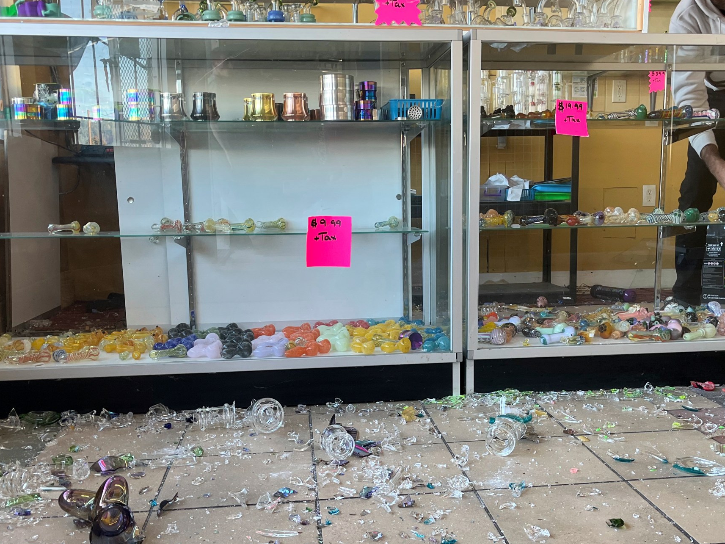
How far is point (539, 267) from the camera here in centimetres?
313

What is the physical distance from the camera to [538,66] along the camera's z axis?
2.95m

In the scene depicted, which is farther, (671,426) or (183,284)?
(183,284)

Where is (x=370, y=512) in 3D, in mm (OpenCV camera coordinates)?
(25, 708, 1849)

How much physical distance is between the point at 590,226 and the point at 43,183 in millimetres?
2628

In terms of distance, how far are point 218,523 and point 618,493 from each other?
3.96 feet

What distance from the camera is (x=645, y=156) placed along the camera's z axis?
3.11 m

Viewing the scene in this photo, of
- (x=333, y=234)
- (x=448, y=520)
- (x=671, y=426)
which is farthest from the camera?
(x=333, y=234)

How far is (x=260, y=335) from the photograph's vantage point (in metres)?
3.08

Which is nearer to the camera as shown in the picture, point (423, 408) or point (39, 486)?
point (39, 486)

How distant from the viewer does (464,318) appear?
112 inches

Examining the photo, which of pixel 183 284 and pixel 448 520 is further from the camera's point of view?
pixel 183 284

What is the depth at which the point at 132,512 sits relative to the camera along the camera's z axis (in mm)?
1882

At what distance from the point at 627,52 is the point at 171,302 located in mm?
2528

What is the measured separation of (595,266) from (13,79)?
2901 millimetres

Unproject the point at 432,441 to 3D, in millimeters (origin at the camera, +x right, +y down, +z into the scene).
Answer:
(270, 645, 2370)

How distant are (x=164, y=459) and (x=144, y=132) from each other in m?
1.60

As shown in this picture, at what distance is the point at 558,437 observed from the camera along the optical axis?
7.80ft

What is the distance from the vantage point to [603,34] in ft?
8.76

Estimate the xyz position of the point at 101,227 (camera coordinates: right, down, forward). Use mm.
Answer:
(-1223, -209, 3032)

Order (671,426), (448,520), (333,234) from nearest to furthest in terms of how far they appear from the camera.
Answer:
(448,520), (671,426), (333,234)

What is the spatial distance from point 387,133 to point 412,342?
108 centimetres

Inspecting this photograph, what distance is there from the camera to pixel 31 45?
2.73 metres
